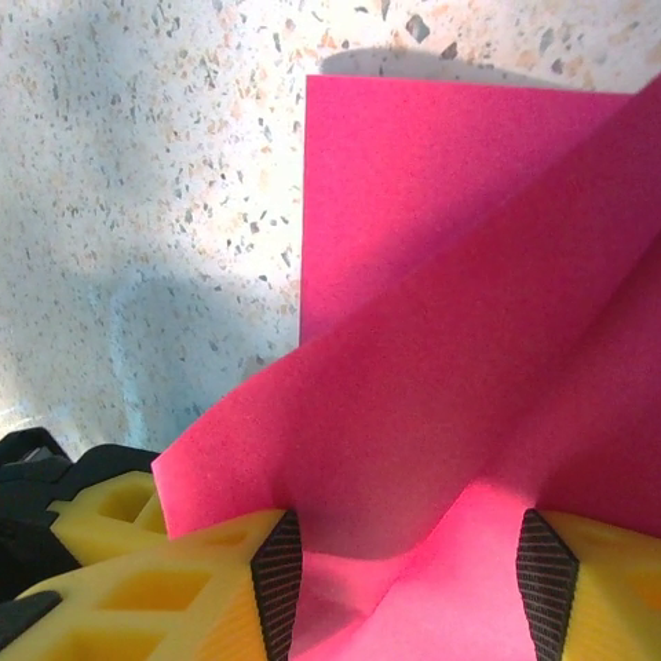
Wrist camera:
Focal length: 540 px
Q: What's the fingertip-to-target distance if the target is the paper located at (x=508, y=375)? Give it in inches.
A: 1.3
